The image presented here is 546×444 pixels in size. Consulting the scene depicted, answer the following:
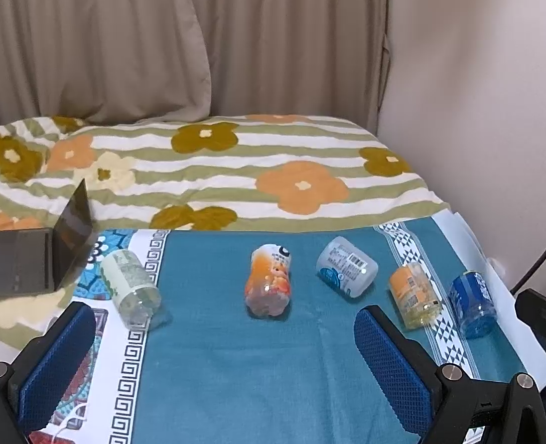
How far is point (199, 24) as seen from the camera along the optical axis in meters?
1.064

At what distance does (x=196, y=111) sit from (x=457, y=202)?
1181 millimetres

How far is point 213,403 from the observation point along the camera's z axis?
304 mm

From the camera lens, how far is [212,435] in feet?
0.894

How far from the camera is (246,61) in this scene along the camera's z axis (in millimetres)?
1349

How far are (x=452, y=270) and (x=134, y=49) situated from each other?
4.697 ft

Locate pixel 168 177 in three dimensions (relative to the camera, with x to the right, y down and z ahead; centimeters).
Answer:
(-34.9, -15.0, 98.0)

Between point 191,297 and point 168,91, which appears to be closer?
point 191,297

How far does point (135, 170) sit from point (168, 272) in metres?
0.699

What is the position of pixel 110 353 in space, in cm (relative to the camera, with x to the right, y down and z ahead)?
(-20.3, 17.2, 32.9)

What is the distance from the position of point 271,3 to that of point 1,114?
150.0 cm

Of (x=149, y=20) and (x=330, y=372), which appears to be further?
(x=149, y=20)

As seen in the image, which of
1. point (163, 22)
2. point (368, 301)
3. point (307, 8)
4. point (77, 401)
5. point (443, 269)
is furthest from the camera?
point (307, 8)

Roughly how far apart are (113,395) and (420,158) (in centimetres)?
139.8

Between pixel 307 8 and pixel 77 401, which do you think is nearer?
pixel 77 401

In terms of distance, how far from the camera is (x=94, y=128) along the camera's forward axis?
45.87 inches

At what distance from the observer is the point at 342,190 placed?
0.984 m

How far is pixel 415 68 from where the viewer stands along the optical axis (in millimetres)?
1176

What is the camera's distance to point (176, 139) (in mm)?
1146

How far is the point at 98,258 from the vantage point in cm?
44.5

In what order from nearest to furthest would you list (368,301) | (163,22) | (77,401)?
(77,401), (368,301), (163,22)

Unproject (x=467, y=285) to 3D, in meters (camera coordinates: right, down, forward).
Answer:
(0.304, 0.096, 0.399)

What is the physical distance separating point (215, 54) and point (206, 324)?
132.1 cm
